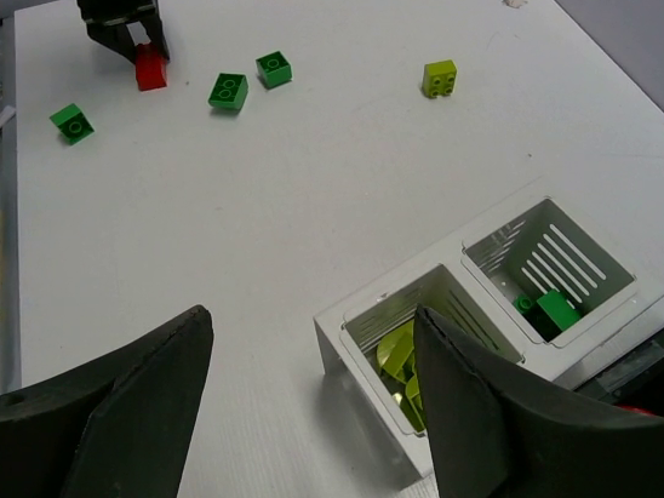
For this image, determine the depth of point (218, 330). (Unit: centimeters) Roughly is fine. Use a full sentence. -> Measured from the camera, point (218, 330) is 42 cm away.
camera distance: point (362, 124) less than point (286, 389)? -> no
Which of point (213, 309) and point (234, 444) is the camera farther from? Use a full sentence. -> Of the pair point (213, 309) and point (234, 444), the one farther out is point (213, 309).
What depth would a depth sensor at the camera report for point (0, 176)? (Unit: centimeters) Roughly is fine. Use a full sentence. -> The picture puts point (0, 176) at a depth of 54 cm.
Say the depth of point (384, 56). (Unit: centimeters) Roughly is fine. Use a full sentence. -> The distance from the camera to point (384, 56) is 59 cm.
